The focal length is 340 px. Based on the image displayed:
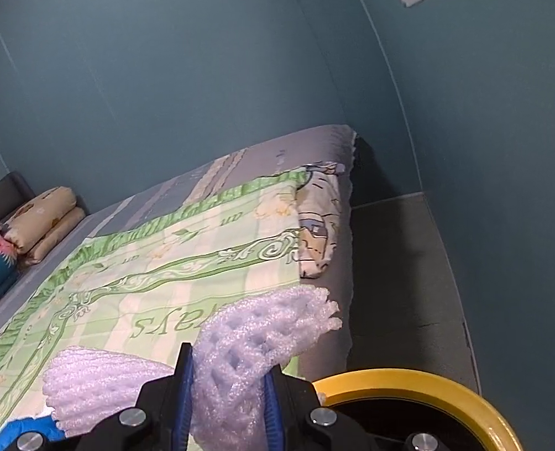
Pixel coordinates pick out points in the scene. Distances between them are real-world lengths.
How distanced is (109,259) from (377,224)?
116.1 centimetres

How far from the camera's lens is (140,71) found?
161.4cm

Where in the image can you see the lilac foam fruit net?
(245, 382)

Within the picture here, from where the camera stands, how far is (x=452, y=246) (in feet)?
3.379

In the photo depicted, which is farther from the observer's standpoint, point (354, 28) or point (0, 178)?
point (0, 178)

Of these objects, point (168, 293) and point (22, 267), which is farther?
point (22, 267)

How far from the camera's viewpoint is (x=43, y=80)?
1.700 m

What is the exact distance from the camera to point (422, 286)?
1.101 m

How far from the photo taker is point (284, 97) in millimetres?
1572

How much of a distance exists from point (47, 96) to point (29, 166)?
2.090ft

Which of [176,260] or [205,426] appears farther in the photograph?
[176,260]

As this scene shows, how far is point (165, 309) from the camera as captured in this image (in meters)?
0.633

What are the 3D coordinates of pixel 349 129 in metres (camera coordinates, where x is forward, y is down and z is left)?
(1.525, -0.449, -0.340)

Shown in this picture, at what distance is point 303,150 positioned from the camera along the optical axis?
1.273 metres

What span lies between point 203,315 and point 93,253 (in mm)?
832

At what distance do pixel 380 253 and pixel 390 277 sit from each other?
16.6 centimetres

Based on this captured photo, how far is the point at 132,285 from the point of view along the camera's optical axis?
78.3 cm

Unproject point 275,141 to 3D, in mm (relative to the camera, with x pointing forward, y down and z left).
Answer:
(1573, -395, 3)
